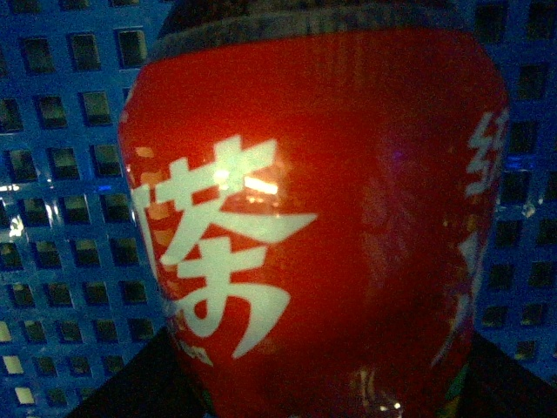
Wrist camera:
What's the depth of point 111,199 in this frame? Roughly 109 mm from the viewpoint.
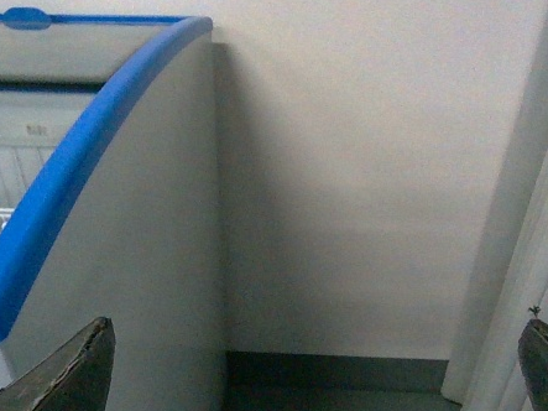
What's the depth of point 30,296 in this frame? Roughly 303 mm from the viewpoint.
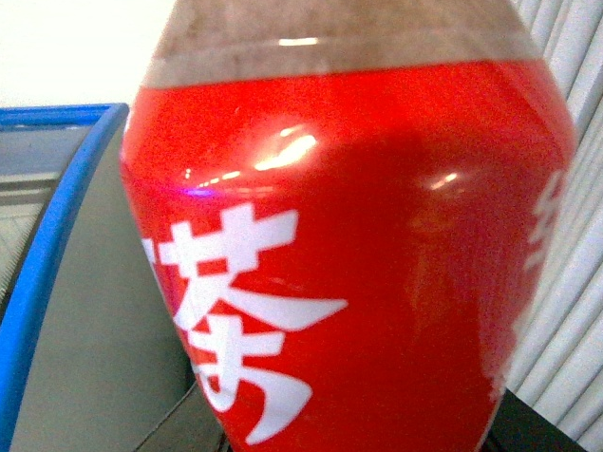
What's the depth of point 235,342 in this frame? Roughly 68 mm from the viewpoint.
